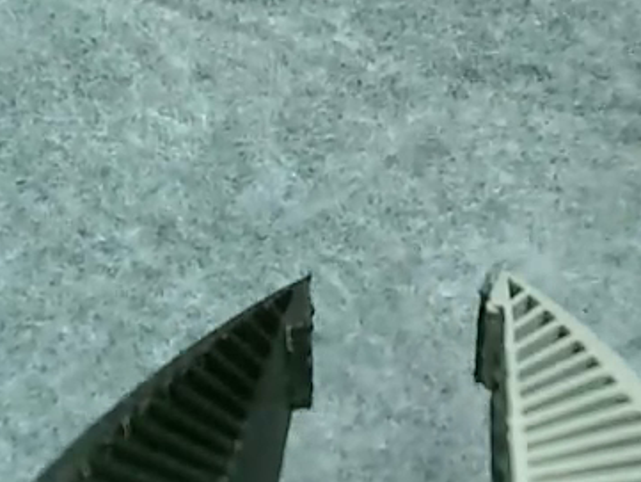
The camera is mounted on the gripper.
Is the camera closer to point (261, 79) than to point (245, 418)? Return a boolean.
false
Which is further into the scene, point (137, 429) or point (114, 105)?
point (114, 105)
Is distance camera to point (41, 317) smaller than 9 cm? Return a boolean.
false
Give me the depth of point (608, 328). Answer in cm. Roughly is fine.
14
